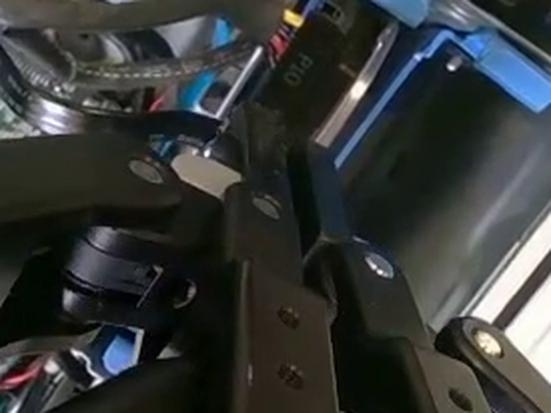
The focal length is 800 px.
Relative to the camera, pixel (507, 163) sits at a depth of 8.0 inches.
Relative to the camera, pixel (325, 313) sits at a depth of 4.0 inches.
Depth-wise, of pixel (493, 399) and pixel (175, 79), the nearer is pixel (493, 399).
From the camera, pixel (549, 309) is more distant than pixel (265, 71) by 6.8 inches.
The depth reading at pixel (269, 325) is 3.6 inches.
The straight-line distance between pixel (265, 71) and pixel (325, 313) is 3.2 inches.
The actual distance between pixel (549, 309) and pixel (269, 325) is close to 10.9 inches.
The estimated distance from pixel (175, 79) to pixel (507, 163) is 3.4 inches.
